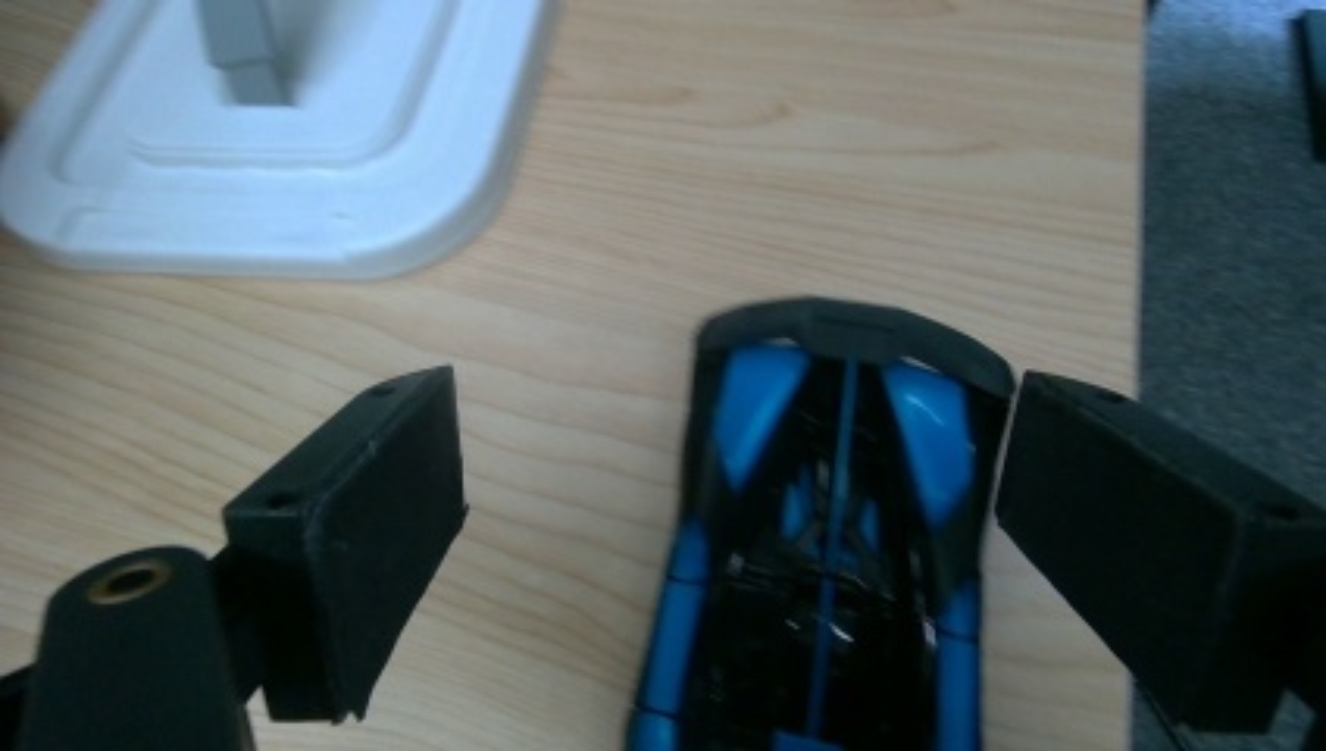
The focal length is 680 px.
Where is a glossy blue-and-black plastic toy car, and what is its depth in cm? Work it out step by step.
Pixel: (817, 646)
Edge pixels: (681, 520), (976, 549)
Size in pixels = √((976 - 681)² + (549 - 520)²) = 296 px
True size ≈ 5.8 cm
Depth = focal length × true size / size in pixels = 680 × 5.8 / 296 = 13.3 cm
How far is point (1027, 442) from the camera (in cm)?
9.2
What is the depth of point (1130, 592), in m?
0.07
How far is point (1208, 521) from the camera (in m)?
0.07
